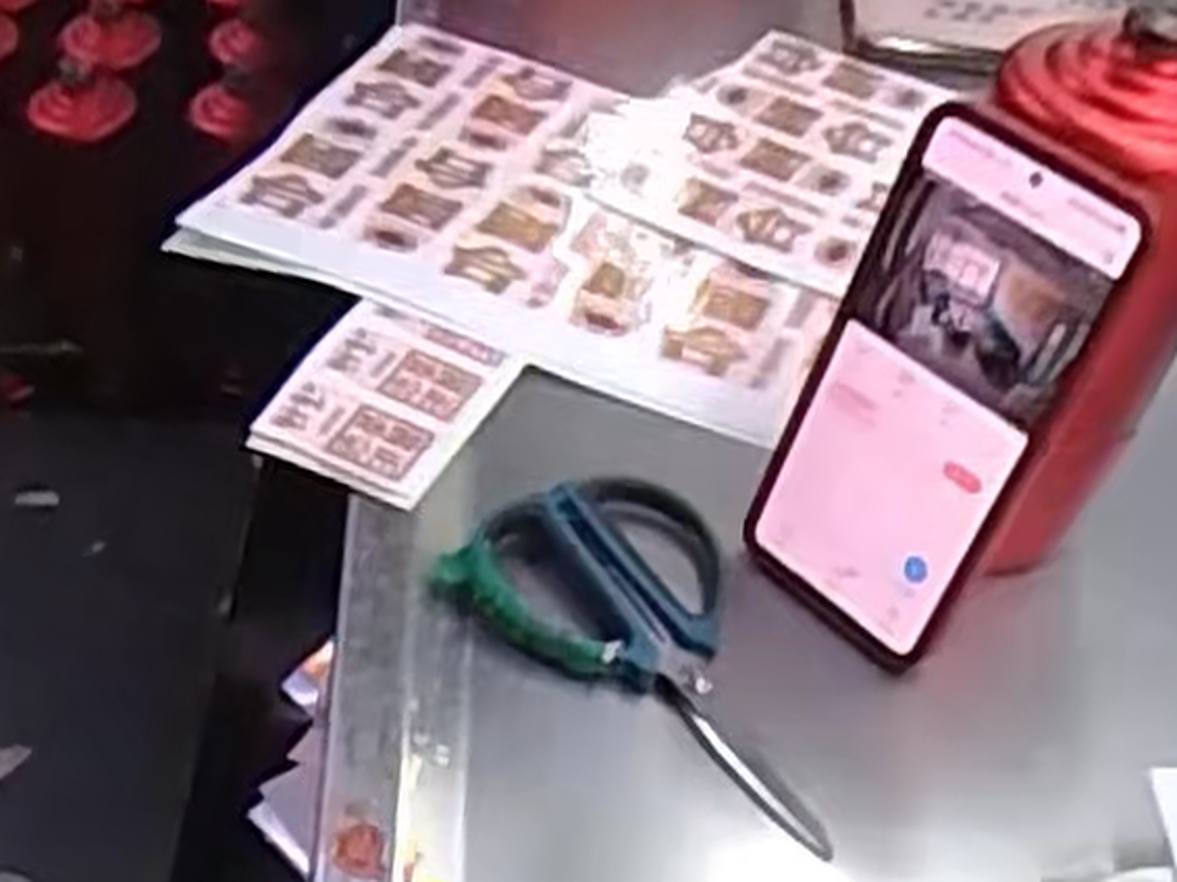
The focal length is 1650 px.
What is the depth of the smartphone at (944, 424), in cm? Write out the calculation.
Edges: (1052, 153), (810, 609)
Real size across the line of sight ≈ 16.3 cm
Size in the image = √((1052 - 810)² + (609 - 153)²) = 516 px
Depth = focal length · real size / size in the image = 1650 · 16.3 / 516 = 52.1 cm
